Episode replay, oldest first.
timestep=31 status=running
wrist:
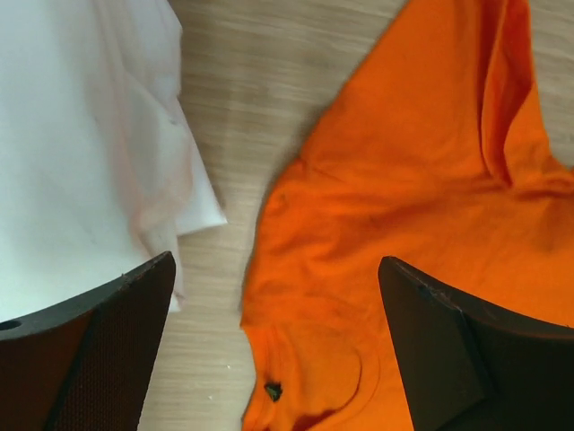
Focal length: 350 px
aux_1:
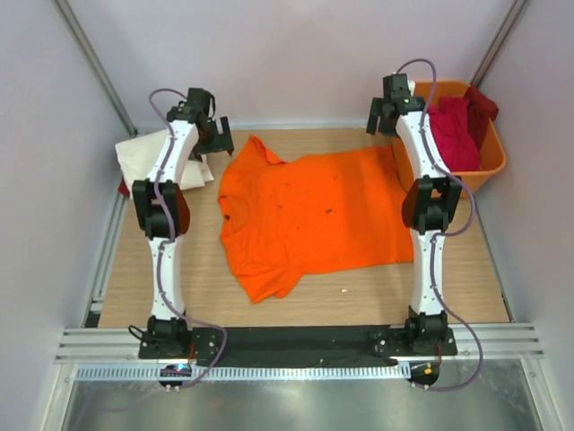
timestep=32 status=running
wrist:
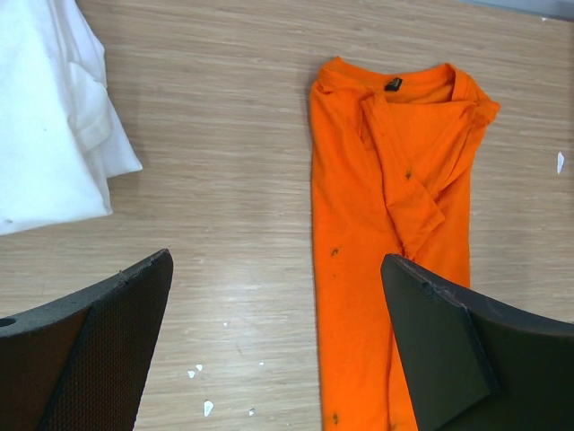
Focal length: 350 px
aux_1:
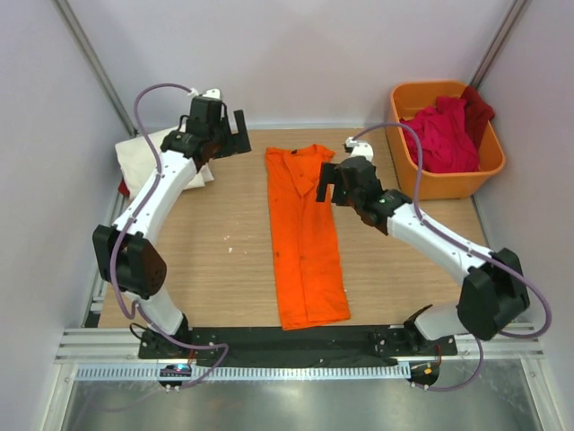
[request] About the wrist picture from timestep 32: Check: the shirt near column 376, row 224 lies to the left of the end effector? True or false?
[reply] false
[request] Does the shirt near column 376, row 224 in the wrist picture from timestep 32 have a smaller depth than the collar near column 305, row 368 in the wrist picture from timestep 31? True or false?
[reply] false
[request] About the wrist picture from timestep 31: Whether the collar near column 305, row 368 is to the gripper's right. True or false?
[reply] true
